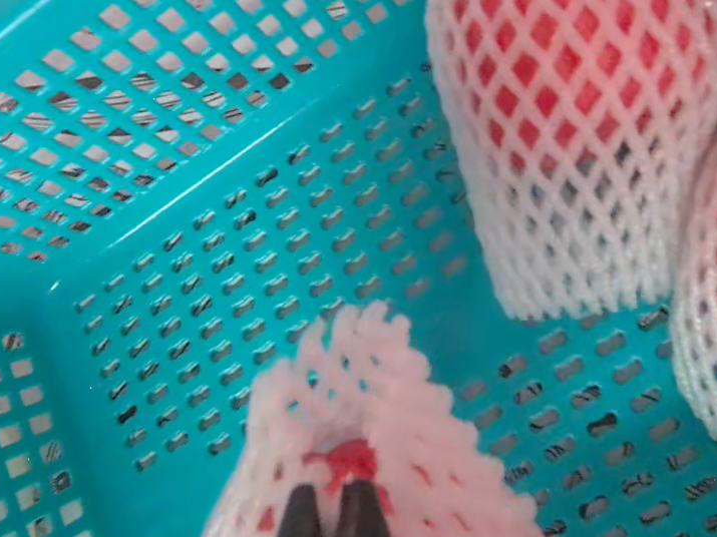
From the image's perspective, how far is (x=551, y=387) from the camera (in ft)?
0.770

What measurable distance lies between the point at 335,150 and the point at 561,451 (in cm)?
12.2

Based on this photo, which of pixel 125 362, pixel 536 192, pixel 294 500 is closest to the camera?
pixel 294 500

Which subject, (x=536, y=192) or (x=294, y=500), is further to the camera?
(x=536, y=192)

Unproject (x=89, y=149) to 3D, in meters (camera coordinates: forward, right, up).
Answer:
(0.224, -0.092, 0.039)

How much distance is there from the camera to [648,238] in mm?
188

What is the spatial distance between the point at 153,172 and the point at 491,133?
0.132m

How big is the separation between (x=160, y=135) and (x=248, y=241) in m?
0.051

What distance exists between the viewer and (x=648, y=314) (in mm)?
228

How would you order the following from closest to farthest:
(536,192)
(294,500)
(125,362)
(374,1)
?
1. (294,500)
2. (536,192)
3. (374,1)
4. (125,362)

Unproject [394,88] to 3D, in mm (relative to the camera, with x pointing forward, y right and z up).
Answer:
(251, 13, 65)

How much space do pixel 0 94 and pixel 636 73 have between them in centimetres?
17.3

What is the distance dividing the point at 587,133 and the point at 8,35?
0.153m

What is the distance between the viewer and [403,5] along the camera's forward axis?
0.764 feet

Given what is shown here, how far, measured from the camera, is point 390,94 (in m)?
0.251

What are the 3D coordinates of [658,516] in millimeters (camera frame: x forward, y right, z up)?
(232, 92, -69)

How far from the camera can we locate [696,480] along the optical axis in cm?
22.6

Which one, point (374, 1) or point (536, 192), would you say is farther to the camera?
point (374, 1)

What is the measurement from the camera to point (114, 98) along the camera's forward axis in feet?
0.689

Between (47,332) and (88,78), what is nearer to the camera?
(88,78)

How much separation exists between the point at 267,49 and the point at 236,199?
0.065m

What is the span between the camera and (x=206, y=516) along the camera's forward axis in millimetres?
264

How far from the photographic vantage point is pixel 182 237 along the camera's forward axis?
27.1 centimetres
